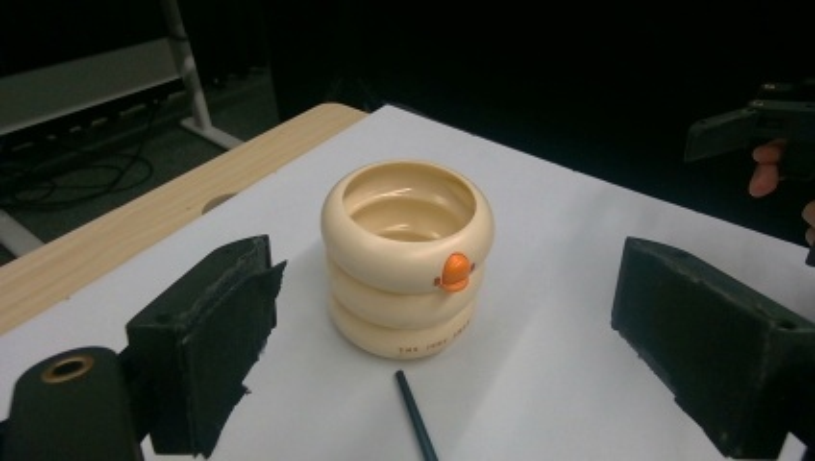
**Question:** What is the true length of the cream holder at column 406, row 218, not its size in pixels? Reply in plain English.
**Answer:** Somewhere around 0.124 m.

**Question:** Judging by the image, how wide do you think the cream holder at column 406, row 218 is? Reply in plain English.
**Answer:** Something like 0.088 m.

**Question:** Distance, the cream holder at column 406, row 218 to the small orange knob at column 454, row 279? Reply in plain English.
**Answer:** 0.080 m or so.

